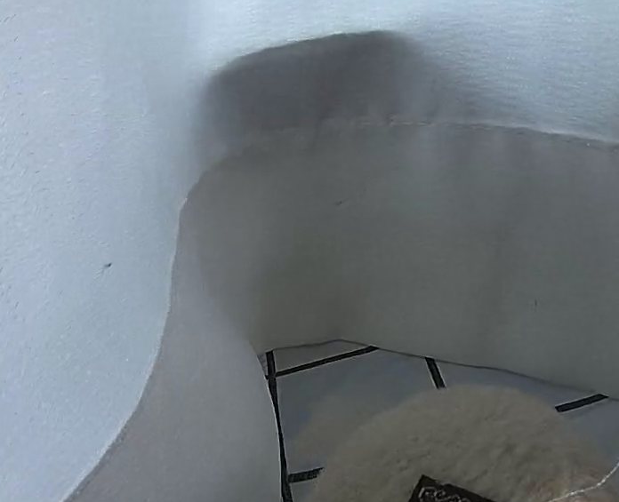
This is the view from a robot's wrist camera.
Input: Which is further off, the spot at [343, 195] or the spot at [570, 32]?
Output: spot at [343, 195]
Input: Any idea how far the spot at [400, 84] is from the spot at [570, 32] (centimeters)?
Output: 4.1
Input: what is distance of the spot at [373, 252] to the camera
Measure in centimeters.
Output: 15.1
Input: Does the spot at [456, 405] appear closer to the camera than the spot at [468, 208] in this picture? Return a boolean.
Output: true
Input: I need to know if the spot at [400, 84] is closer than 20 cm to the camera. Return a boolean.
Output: true
